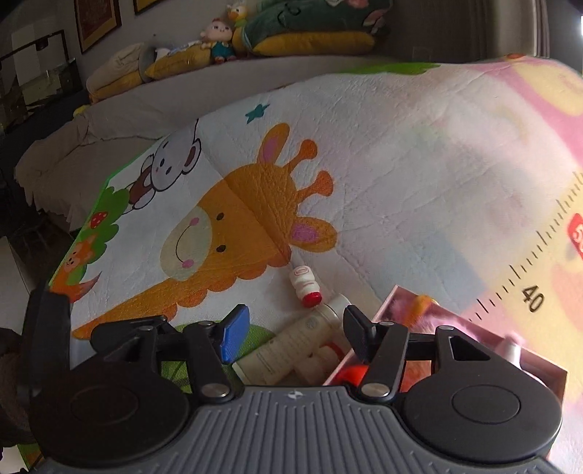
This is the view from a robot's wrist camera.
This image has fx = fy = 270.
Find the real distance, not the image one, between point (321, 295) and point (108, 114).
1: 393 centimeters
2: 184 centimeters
2
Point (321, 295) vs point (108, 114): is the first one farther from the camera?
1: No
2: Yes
1
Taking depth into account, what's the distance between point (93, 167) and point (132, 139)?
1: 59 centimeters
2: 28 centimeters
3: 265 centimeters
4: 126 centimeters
2
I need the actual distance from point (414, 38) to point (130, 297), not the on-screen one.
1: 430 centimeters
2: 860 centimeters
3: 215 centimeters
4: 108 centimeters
4
